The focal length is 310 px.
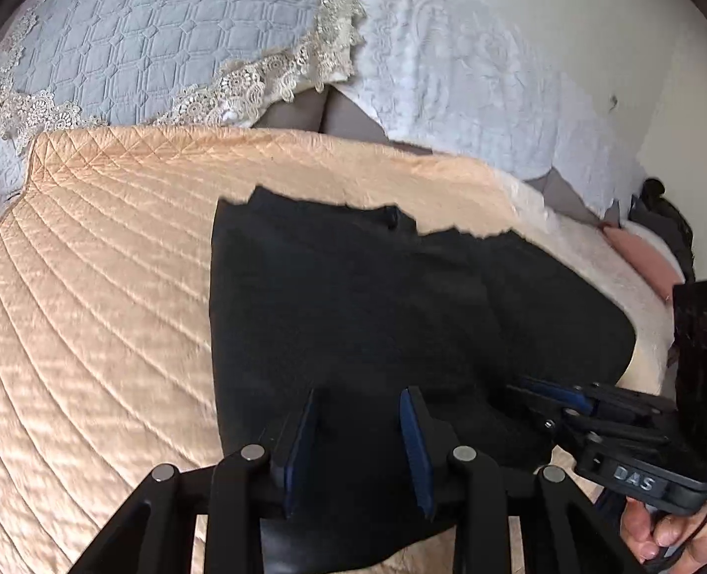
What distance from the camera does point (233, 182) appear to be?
0.349 m

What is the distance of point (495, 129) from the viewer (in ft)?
1.991

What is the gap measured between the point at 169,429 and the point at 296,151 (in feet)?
1.496

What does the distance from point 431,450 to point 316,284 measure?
0.412ft

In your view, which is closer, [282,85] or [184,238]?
[184,238]

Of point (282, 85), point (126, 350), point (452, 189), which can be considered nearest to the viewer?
point (126, 350)

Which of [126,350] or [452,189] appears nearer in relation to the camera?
[126,350]

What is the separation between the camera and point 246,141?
421 mm

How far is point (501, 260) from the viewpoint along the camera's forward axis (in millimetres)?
321

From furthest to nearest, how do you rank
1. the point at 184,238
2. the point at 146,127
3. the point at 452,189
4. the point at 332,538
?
1. the point at 452,189
2. the point at 146,127
3. the point at 184,238
4. the point at 332,538

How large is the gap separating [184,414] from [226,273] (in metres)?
0.089

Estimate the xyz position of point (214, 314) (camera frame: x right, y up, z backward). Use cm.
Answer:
(-7.9, -1.4, -15.9)

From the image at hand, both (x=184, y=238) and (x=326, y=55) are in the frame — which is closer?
(x=184, y=238)

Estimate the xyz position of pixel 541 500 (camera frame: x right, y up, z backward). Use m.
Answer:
(0.047, -0.052, -0.051)

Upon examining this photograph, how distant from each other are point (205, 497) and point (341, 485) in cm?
6.2

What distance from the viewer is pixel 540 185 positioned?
0.765 meters

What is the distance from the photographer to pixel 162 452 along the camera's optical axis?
0.107 m

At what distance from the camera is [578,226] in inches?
33.65

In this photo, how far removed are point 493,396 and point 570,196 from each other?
106.6cm

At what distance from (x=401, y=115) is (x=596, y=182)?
98.0 centimetres

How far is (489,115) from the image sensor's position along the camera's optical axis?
585mm

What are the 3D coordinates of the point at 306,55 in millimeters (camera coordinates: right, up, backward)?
(-78, 390, -397)

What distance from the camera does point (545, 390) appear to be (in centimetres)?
14.5
